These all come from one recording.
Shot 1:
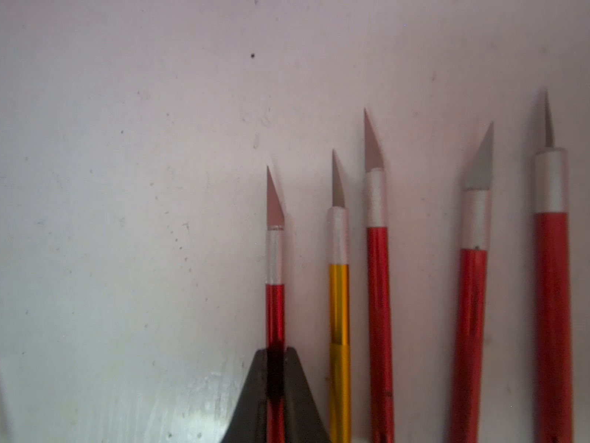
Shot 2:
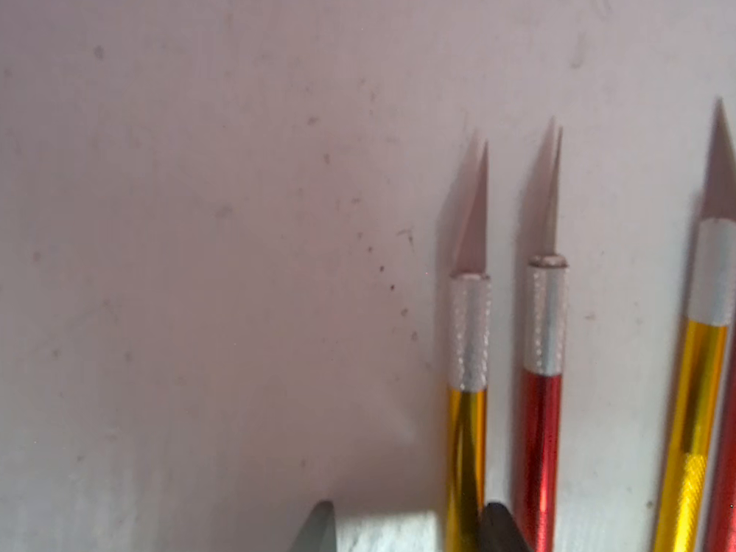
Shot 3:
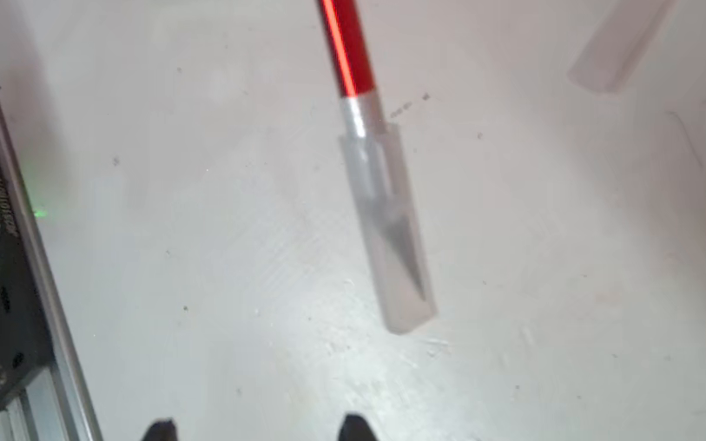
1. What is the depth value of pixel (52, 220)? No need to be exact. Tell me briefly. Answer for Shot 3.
The distance from the camera to pixel (52, 220) is 33 centimetres.
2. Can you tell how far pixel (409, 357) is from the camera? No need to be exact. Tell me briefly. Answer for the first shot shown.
The scene depth at pixel (409, 357) is 10 centimetres.
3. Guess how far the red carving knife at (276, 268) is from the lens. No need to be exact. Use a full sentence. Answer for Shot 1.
The distance from the camera to the red carving knife at (276, 268) is 10 centimetres.
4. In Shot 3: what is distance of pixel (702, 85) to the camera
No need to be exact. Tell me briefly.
The z-distance from the camera to pixel (702, 85) is 20 centimetres.
